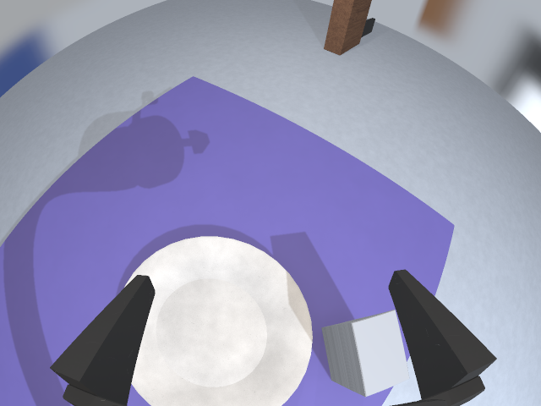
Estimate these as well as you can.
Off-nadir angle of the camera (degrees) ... 31
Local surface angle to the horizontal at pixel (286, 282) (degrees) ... 20
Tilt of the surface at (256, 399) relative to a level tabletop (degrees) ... 21
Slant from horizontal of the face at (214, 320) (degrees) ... 0
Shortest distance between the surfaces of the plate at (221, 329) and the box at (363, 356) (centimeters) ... 1.7
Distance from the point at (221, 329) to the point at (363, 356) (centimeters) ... 16.6
